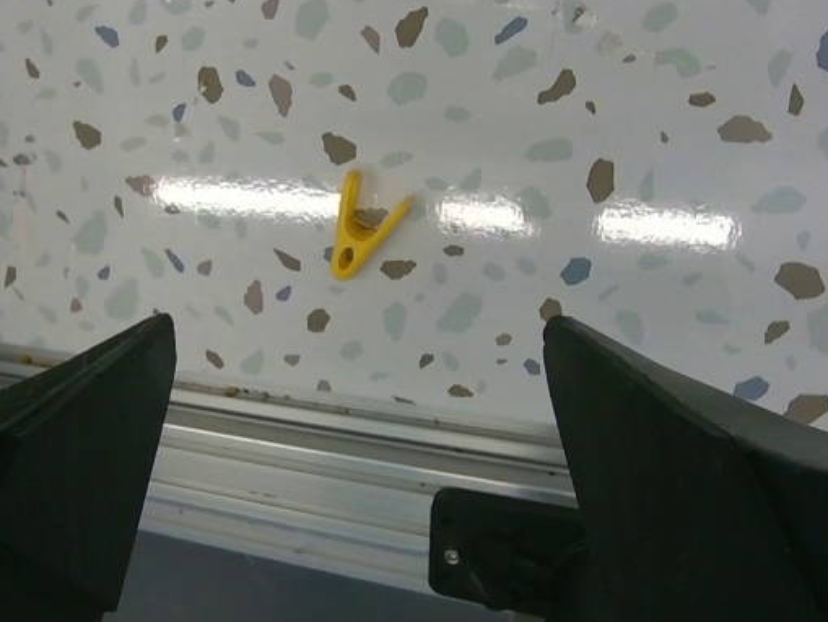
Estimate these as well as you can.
claw tip to the yellow clothes peg distance (meters) = 0.18
